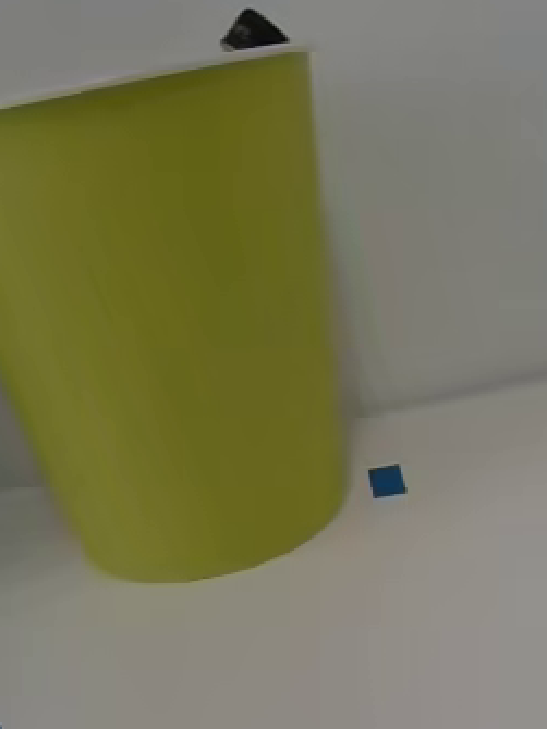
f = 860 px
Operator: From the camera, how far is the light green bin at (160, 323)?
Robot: 38 cm
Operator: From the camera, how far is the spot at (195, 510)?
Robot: 41 cm
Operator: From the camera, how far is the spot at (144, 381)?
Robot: 39 cm
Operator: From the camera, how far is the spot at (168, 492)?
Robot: 41 cm
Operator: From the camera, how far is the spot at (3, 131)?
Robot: 34 cm
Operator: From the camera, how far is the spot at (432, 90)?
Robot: 52 cm
